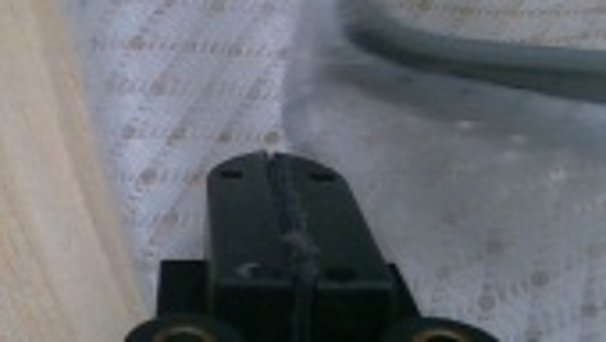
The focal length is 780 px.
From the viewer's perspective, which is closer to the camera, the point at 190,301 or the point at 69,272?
the point at 190,301

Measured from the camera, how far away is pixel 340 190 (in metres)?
0.092

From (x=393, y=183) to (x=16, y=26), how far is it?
66 mm

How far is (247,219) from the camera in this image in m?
0.086

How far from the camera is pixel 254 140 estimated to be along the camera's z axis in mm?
115

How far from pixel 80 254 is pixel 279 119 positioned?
3.6 centimetres

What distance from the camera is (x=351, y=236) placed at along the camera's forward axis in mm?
83

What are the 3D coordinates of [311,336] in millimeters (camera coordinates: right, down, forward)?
(1, 16, 75)

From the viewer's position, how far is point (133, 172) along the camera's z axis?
0.376ft

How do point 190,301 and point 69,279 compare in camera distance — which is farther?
point 69,279

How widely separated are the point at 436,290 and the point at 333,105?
3.4 centimetres

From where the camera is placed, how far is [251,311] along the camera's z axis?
7.5 cm

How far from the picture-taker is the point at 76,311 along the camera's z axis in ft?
0.351

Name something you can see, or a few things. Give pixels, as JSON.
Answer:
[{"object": "grey zipper band", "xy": [593, 73]}]

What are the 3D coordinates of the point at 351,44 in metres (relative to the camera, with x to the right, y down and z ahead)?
(0.007, -0.021, 0.131)

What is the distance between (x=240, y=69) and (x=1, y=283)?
0.157ft

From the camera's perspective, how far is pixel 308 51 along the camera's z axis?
128mm

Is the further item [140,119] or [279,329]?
[140,119]
